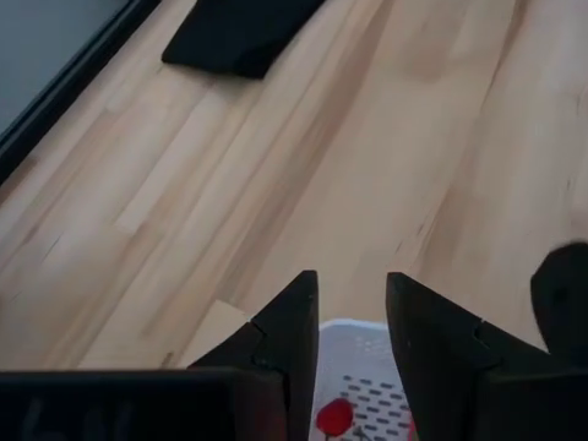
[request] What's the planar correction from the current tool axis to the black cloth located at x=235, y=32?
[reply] 9.5 centimeters to the left, 10.3 centimeters up
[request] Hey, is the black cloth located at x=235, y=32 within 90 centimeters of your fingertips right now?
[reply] yes
